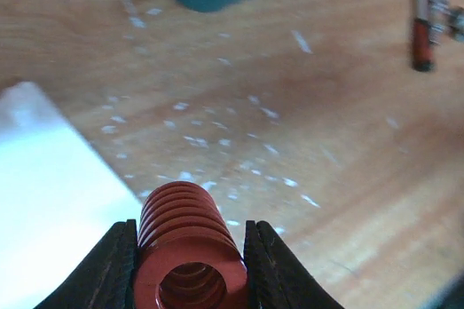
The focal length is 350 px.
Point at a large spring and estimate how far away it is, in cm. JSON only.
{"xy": [190, 278], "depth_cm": 10.0}
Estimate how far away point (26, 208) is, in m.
0.221
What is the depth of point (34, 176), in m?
0.225
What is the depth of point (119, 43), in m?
0.279
